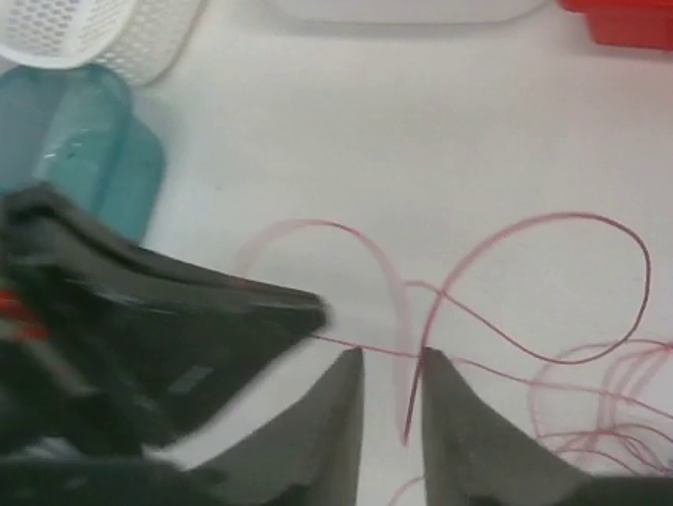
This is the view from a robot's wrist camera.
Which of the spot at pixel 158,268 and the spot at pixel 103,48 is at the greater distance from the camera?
the spot at pixel 103,48
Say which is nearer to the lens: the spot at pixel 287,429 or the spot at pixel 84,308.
the spot at pixel 287,429
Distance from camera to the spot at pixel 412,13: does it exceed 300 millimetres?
yes
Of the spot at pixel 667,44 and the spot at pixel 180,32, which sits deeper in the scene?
the spot at pixel 180,32
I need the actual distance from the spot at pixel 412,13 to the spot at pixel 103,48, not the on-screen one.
293 millimetres
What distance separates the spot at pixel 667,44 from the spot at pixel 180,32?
474 millimetres
